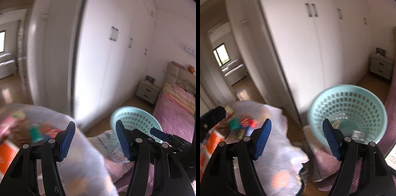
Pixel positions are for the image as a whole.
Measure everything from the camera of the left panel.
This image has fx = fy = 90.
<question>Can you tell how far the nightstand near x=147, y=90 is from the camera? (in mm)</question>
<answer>Its depth is about 1812 millimeters.</answer>
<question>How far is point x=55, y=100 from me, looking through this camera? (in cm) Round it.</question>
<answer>That's 87 centimeters.</answer>
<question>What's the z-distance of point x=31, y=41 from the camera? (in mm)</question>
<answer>Looks like 596 millimeters.</answer>
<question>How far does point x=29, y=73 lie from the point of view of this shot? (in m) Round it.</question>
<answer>Somewhere near 0.75 meters.</answer>
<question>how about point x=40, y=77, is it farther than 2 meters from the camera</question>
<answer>No.</answer>
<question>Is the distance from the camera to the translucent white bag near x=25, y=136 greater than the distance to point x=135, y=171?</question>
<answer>Yes.</answer>
